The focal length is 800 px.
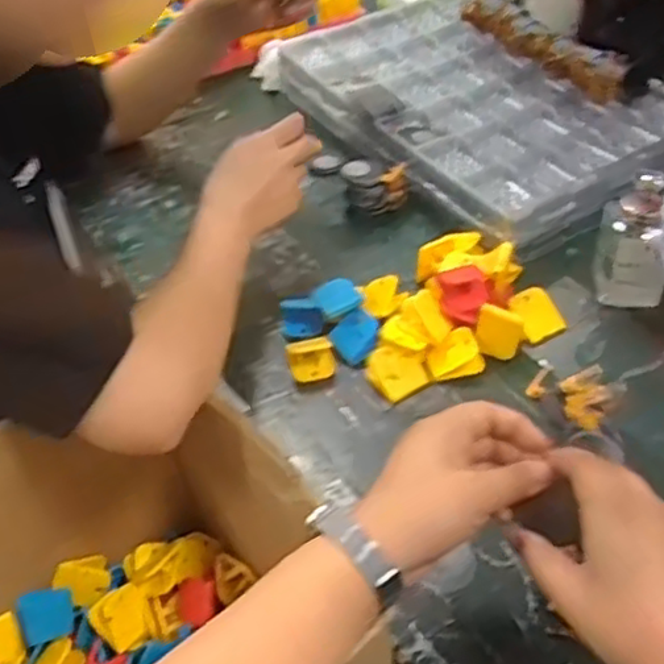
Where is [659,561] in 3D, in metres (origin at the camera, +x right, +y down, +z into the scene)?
(0.152, 0.107, 0.373)

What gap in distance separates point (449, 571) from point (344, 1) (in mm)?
864

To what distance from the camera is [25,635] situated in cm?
65.9

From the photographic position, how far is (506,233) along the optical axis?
722mm

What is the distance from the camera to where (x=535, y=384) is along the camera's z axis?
25.02 inches

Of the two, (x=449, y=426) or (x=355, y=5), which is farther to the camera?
(x=355, y=5)

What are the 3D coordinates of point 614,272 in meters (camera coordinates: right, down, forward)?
(0.242, -0.051, 0.677)

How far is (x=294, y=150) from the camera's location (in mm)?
705

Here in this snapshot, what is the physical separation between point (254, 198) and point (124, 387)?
0.238 meters

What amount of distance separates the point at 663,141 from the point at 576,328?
250 millimetres

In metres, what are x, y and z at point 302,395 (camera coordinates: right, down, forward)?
(-0.024, 0.051, 0.648)

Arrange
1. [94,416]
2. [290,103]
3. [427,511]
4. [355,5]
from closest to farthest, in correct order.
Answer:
[427,511] < [94,416] < [290,103] < [355,5]

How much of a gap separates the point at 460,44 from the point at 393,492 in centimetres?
71.7

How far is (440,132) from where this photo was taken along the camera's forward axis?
83.6 cm

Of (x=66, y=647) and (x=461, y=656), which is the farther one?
(x=66, y=647)

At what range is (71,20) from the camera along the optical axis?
0.590m

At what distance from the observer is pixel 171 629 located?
675 mm

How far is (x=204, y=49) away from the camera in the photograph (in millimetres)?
815

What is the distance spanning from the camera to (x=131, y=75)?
2.838ft

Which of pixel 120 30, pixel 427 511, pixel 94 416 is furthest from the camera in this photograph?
pixel 120 30

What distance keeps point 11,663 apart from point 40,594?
53 mm

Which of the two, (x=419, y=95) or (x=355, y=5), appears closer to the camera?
(x=419, y=95)

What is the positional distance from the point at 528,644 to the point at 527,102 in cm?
62.3
